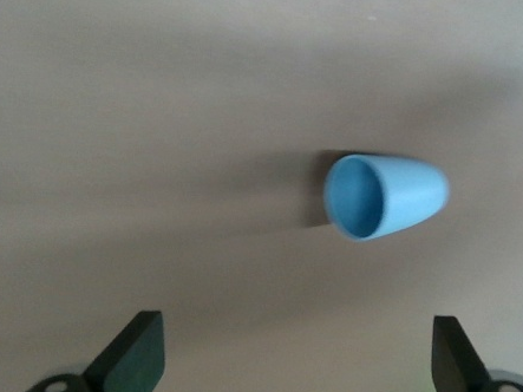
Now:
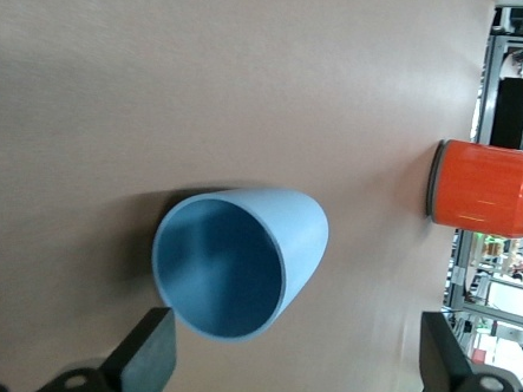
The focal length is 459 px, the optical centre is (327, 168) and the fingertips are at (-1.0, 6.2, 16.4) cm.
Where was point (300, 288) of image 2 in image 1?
[407, 227]
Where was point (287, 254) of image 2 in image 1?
[395, 200]
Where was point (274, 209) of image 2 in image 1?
[395, 170]
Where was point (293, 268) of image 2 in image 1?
[399, 211]
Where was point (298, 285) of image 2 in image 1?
[403, 223]
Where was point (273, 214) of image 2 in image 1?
[393, 173]
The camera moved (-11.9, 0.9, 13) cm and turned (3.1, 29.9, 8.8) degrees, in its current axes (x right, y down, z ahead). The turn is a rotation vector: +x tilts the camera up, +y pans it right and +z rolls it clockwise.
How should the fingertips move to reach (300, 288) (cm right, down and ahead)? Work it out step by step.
Same point in image 1: (407, 227)
Lens distortion: small
Corrected for the turn = (407, 227) rotated by (-3.1, -29.9, -8.8) degrees = (171, 262)
Parallax in x = 171 - 300 = -129 px
Pixels from centre = 171 - 327 = -156 px
Depth = (focal length * move right - pixels from centre * move ahead) / parallax = (459 * (-11.9) - (-156) * 13) / (-129) = (-5462.1 - (-2028)) / (-129) = -3434.1 / (-129) = 26.6 cm
Right of the camera = (x - centre x) * depth / focal length = (300 - 327) * 26.6 / 459 = -1.6 cm
Down from the camera = (y - centre y) * depth / focal length = (288 - 168) * 26.6 / 459 = 7.0 cm
From the fingertips = (right, down, depth) - fingertips = (-1.6, 7.0, 26.6) - (-1.0, 6.2, 16.4) = (-0.6, 0.8, 10.2) cm
Would the fingertips close on that exact spot? no
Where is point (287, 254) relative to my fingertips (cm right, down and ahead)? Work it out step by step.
Same point in image 1: (395, 200)
Lens distortion: small
Corrected for the turn = (395, 200) rotated by (-3.1, -29.9, -8.8) degrees = (154, 236)
Parallax in x = 154 - 287 = -133 px
Pixels from centre = 154 - 327 = -173 px
Depth = (focal length * move right - pixels from centre * move ahead) / parallax = (459 * (-11.9) - (-173) * 13) / (-133) = (-5462.1 - (-2249)) / (-133) = -3213.1 / (-133) = 24.2 cm
Right of the camera = (x - centre x) * depth / focal length = (287 - 327) * 24.2 / 459 = -2.1 cm
Down from the camera = (y - centre y) * depth / focal length = (254 - 168) * 24.2 / 459 = 4.5 cm
From the fingertips = (right, down, depth) - fingertips = (-2.1, 4.5, 24.2) - (-1.0, 6.2, 16.4) = (-1.1, -1.7, 7.8) cm
Would the fingertips close on that exact spot? no
